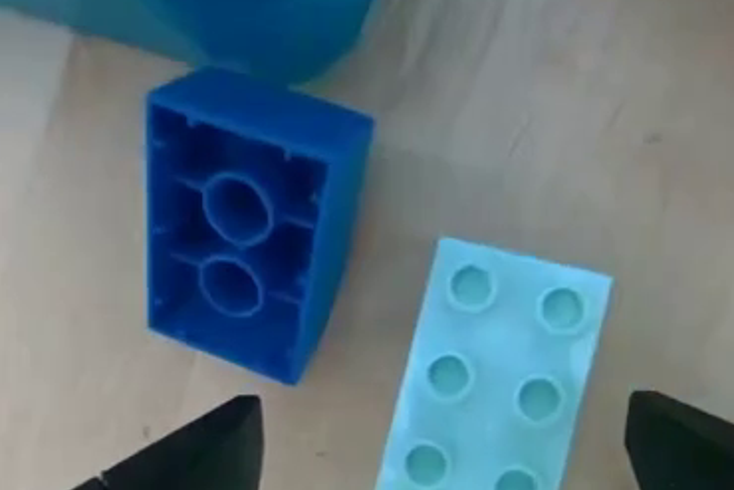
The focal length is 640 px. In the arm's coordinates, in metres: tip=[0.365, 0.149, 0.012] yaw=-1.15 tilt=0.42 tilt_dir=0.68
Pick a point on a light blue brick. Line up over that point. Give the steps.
Light blue brick: at (490, 427)
Going straight down, the gripper lands at: (441, 411)
Gap right in the picture ≈ 0.009 m
Gap up in the picture ≈ -0.003 m
Picture right, in the arm's axes = (cos(yaw), sin(yaw)) = (cos(-1.15), sin(-1.15)) = (0.408, -0.913)
Picture up, in the arm's axes = (-sin(yaw), cos(yaw)) = (0.913, 0.408)
Move = gap right × picture right + gap up × picture up = 0.009 × (0.408, -0.913) + (-0.003) × (0.913, 0.408) = (0.001, -0.009) m
Goal = tip + move = (0.365, 0.149) + (0.001, -0.009) = (0.366, 0.140) m
Distance to move = √(0.001² + (-0.009)²) = 0.009 m
Already lined up (within 0.02 m)? 0.009 < 0.02, so yes
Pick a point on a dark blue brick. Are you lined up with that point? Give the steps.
Dark blue brick: at (246, 223)
Going straight down, the gripper lands at: (441, 411)
Gap right in the picture ≈ -0.032 m
Gap up in the picture ≈ 0.033 m
Picture right, in the arm's axes = (cos(yaw), sin(yaw)) = (cos(-1.15), sin(-1.15)) = (0.408, -0.913)
Picture up, in the arm's axes = (-sin(yaw), cos(yaw)) = (0.913, 0.408)
Move = gap right × picture right + gap up × picture up = -0.032 × (0.408, -0.913) + 0.033 × (0.913, 0.408) = (0.017, 0.043) m
Goal = tip + move = (0.365, 0.149) + (0.017, 0.043) = (0.382, 0.192) m
Distance to move = √(0.017² + 0.043²) = 0.046 m
Lined up (within 0.02 m)? 0.046 ≥ 0.02, so no
